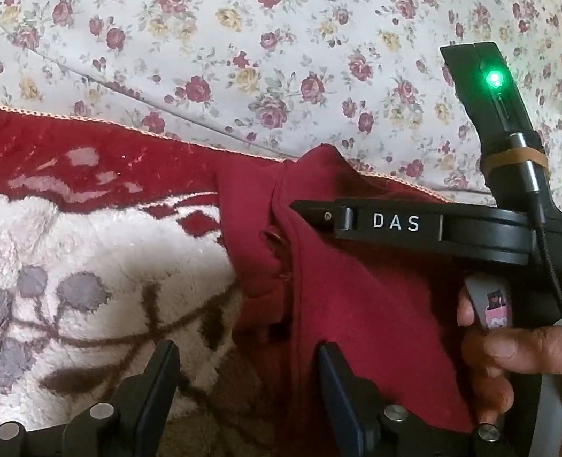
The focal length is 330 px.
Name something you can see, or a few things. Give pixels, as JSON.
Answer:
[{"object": "small dark red garment", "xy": [363, 296]}]

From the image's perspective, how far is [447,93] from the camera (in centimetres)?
34.7

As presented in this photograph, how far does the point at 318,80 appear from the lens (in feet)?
1.000

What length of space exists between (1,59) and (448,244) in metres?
0.390

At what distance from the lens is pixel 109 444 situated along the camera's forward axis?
0.057m

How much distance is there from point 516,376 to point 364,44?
0.322 metres

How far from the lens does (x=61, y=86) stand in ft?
0.798

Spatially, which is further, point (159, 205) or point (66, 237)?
point (159, 205)

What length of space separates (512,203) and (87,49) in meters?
0.335

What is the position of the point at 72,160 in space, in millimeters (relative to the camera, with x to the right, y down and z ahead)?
(-152, -55, 206)

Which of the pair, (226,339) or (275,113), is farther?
(275,113)

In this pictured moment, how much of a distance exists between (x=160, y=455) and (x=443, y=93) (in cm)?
43.1

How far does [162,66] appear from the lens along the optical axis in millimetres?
264

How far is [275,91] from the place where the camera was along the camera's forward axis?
0.979 ft

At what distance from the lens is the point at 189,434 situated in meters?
0.110

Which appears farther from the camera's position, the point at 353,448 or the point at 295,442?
the point at 295,442

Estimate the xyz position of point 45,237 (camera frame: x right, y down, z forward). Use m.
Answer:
(-0.133, 0.001, 0.153)

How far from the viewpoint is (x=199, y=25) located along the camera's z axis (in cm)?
25.9
